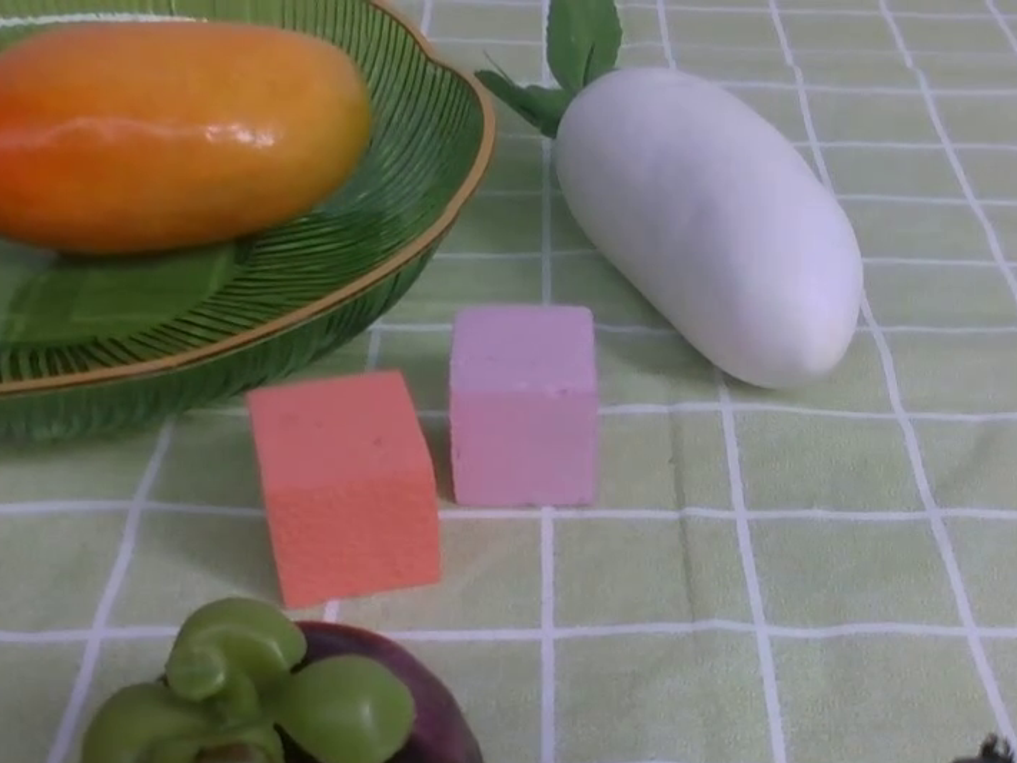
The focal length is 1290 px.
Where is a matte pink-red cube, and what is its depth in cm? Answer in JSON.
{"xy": [524, 348], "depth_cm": 30.0}
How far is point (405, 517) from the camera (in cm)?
27.9
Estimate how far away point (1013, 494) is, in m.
0.325
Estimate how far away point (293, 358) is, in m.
0.324
